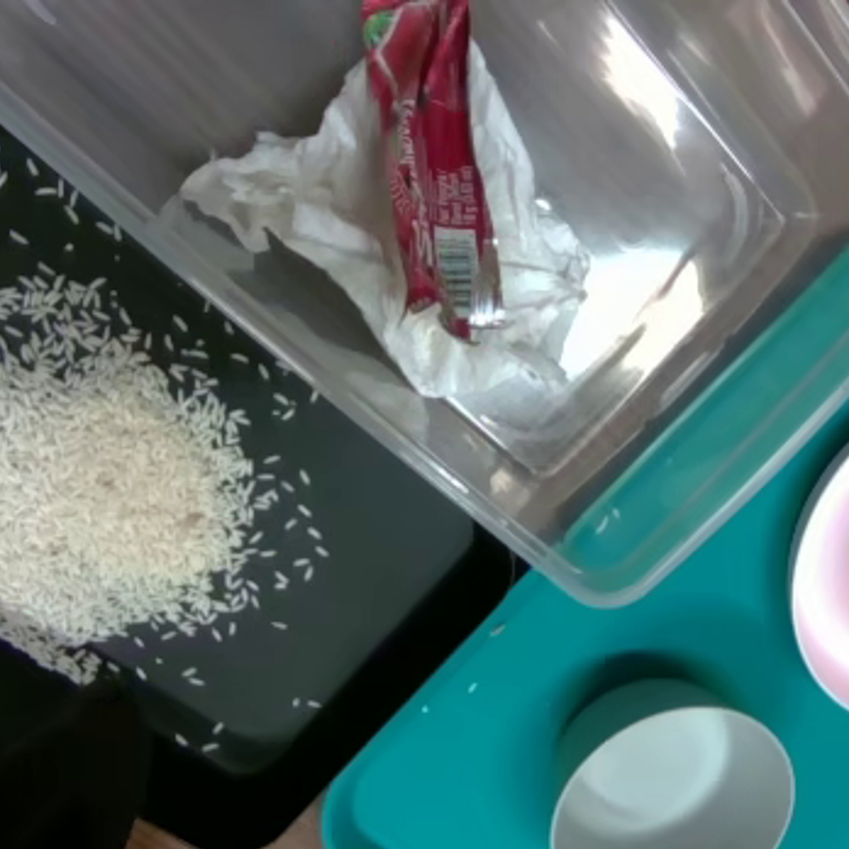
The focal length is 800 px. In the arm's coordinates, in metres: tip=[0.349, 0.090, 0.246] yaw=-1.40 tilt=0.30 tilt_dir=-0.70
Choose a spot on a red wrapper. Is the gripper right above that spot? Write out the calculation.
Red wrapper: pixel (415, 37)
Spot straight below the gripper: (394, 384)
Offset right in the picture ≈ 0.011 m
Offset up in the picture ≈ 0.120 m
Picture right, in the arm's axes = (cos(yaw), sin(yaw)) = (cos(-1.40), sin(-1.40)) = (0.170, -0.985)
Picture up, in the arm's axes = (-sin(yaw), cos(yaw)) = (0.985, 0.170)
Move = offset right · picture right + offset up · picture up = 0.011 · (0.170, -0.985) + 0.120 · (0.985, 0.170) = (0.120, 0.010) m
New position = tip + move = (0.349, 0.090) + (0.120, 0.010) = (0.469, 0.100) m
Distance to move = √(0.120² + 0.010²) = 0.120 m
Lined up (within 0.02 m)? 0.120 ≥ 0.02, so no
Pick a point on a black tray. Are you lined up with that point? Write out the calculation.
Black tray: pixel (225, 796)
Spot straight below the gripper: (394, 384)
Offset right in the picture ≈ -0.081 m
Offset up in the picture ≈ -0.192 m
Picture right, in the arm's axes = (cos(yaw), sin(yaw)) = (cos(-1.40), sin(-1.40)) = (0.170, -0.985)
Picture up, in the arm's axes = (-sin(yaw), cos(yaw)) = (0.985, 0.170)
Move = offset right · picture right + offset up · picture up = -0.081 · (0.170, -0.985) + (-0.192) · (0.985, 0.170) = (-0.203, 0.047) m
New position = tip + move = (0.349, 0.090) + (-0.203, 0.047) = (0.146, 0.137) m
Distance to move = √((-0.203)² + 0.047²) = 0.208 m
Lined up (within 0.02 m)? 0.208 ≥ 0.02, so no
